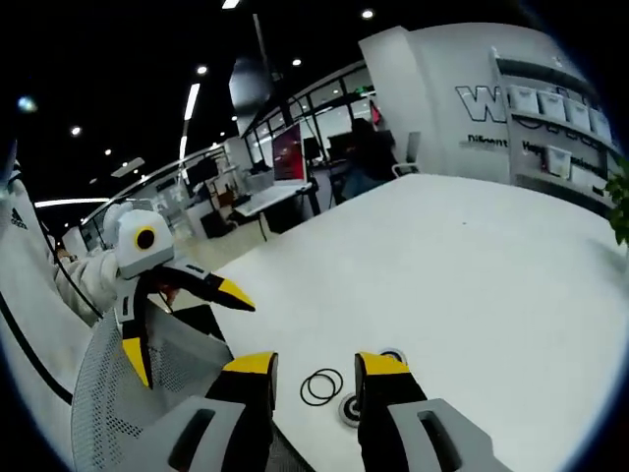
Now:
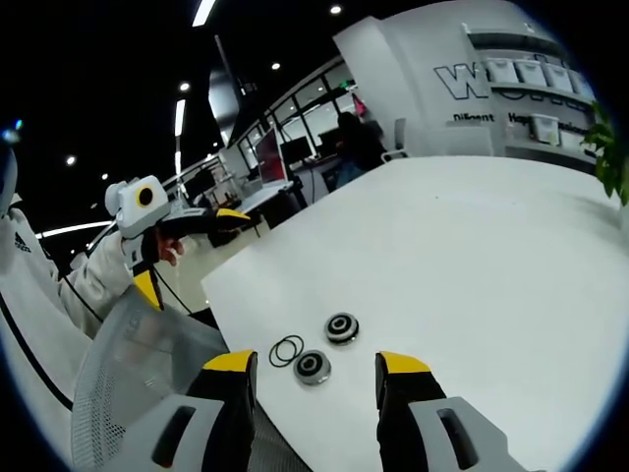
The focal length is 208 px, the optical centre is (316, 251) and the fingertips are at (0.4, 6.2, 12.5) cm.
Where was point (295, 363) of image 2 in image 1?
[339, 404]
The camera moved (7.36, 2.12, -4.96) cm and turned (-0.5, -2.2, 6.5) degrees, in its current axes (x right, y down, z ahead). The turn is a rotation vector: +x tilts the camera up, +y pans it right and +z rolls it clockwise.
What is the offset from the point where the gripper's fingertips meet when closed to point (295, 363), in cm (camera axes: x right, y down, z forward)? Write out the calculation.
Match in image 1: (339, 404)
Lens distortion: too large to triangulate
Depth: about 22.1 cm
Right of the camera: about -2.6 cm
Down from the camera: about 13.3 cm
From the fingertips = (right, down, depth) - fingertips = (-2.6, 13.3, 22.1) - (0.4, 6.2, 12.5) = (-3.0, 7.1, 9.6) cm
Would closing now pinch that exact spot? no
